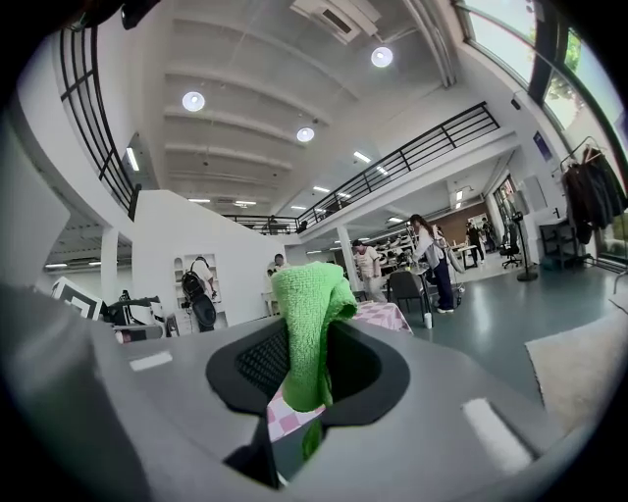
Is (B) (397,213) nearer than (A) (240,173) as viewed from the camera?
Yes

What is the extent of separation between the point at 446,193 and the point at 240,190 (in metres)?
9.206

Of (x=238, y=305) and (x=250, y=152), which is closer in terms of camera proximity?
(x=238, y=305)

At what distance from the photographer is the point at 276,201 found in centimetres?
828.2

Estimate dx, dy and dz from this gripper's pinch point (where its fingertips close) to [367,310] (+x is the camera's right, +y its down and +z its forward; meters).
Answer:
(0.390, 0.408, 0.852)

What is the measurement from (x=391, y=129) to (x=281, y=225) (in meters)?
5.413

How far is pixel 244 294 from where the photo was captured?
335.9cm

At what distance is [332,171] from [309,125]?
2299mm

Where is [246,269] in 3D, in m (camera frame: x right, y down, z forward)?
(-1.701, 0.615, 3.575)

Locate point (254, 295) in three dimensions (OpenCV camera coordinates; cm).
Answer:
(-150.0, 129.5, 353.3)

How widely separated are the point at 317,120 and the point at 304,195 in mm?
4298

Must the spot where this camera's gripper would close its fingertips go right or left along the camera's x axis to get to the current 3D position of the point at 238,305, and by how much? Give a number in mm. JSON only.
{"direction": "left", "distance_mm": 1779}

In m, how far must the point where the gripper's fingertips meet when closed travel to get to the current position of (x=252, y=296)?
3.918

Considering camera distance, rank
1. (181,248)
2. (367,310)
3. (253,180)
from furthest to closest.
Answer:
(253,180), (181,248), (367,310)

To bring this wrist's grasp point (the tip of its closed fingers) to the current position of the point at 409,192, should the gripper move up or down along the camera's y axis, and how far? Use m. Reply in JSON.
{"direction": "up", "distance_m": 1.291}

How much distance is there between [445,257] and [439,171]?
2081 mm

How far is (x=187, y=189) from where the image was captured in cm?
567.9

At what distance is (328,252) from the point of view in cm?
797.1

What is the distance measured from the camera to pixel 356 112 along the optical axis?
3912 mm

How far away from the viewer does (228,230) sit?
347.2 cm

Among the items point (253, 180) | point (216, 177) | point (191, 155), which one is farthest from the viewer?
point (253, 180)

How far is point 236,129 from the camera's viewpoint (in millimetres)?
4103

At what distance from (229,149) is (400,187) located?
6147 millimetres

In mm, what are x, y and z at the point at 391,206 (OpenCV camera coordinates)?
(2561, -1280, 4456)

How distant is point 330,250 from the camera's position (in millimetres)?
8016

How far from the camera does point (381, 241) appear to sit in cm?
426.0
